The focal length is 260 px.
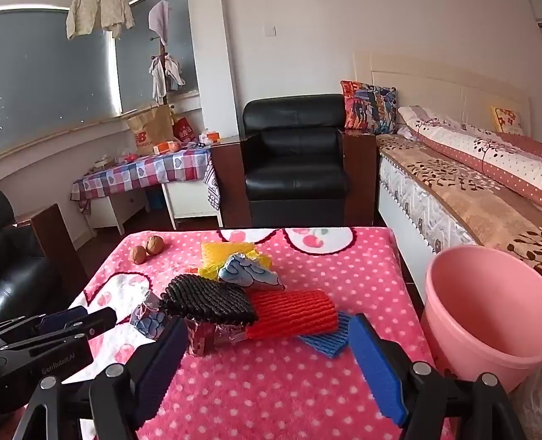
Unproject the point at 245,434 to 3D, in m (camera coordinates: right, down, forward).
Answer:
(-0.021, 0.170, 0.152)

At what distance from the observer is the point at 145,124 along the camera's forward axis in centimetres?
165.2

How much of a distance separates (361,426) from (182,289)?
198 mm

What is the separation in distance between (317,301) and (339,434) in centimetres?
13.5

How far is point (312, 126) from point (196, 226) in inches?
41.20

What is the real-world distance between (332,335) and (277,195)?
1.19m

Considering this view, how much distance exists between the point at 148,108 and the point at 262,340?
2.28m

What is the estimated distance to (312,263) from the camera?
370 millimetres

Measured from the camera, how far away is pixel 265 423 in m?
0.16

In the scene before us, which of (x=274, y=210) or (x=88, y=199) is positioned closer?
(x=274, y=210)

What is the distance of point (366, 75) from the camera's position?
156.2cm

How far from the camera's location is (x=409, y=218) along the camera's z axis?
89.9 centimetres

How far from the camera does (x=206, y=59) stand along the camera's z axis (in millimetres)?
1702

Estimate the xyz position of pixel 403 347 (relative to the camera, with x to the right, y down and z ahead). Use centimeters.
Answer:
(13.2, 12.1, 20.6)

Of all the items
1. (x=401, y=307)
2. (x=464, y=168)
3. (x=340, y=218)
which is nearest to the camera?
(x=401, y=307)

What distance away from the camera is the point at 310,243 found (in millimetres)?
411

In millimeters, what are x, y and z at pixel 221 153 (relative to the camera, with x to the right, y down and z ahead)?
(-273, -370, 1379)

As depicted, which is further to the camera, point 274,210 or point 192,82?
point 192,82

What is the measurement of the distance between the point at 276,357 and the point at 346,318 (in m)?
0.09

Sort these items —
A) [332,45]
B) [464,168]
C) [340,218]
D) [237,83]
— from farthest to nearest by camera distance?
1. [237,83]
2. [332,45]
3. [340,218]
4. [464,168]

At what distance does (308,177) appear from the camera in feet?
4.46

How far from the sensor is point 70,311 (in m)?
0.17

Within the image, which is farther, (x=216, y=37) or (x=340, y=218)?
(x=216, y=37)
